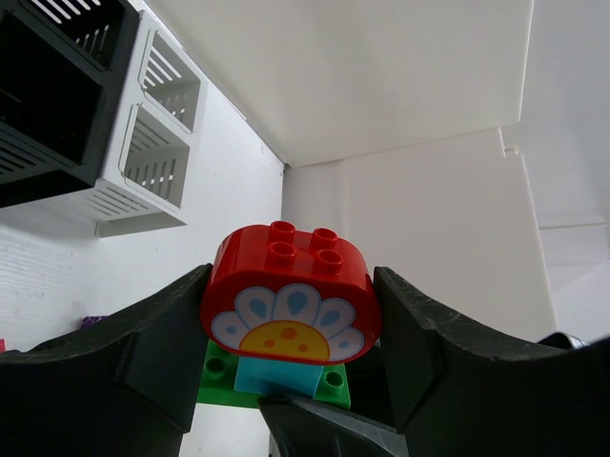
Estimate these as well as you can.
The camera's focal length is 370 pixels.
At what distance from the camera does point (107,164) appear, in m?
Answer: Estimated at 0.302 metres.
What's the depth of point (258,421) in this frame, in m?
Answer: Roughly 0.711 metres from the viewpoint.
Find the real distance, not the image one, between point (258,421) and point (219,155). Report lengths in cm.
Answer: My estimate is 51.0 centimetres.
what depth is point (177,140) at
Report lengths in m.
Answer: I'd say 0.393 metres.
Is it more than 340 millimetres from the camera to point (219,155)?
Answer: yes
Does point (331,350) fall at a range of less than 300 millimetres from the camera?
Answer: yes
